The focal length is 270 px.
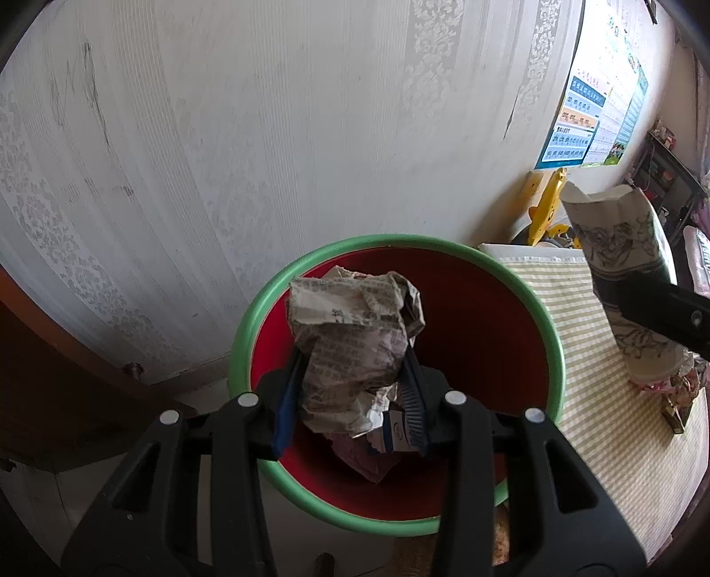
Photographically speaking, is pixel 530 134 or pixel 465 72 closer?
pixel 465 72

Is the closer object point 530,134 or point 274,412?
point 274,412

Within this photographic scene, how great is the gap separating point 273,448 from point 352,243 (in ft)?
0.640

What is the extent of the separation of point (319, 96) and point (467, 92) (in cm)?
22.5

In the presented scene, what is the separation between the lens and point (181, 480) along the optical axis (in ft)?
0.151

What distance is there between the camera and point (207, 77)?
175 millimetres

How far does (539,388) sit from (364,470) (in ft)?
0.735

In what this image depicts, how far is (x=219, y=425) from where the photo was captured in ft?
0.203

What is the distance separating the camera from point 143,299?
1.077 ft

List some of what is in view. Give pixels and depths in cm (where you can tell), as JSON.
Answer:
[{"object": "crumpled newspaper ball", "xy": [351, 342], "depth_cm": 9.5}, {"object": "patterned wall", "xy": [266, 133], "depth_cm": 25.4}, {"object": "cup", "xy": [621, 266]}]

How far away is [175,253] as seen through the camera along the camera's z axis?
307mm

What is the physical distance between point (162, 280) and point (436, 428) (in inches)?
15.68

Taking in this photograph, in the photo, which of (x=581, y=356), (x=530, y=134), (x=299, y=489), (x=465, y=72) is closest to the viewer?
(x=299, y=489)

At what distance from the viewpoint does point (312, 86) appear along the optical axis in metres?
0.232

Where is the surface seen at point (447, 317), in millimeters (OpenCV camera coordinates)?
(99, 40, 273)

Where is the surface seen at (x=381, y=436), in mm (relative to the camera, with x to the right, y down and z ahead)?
(31, 172, 260)

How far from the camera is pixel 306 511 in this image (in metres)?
0.111

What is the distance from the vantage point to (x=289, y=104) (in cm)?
23.8
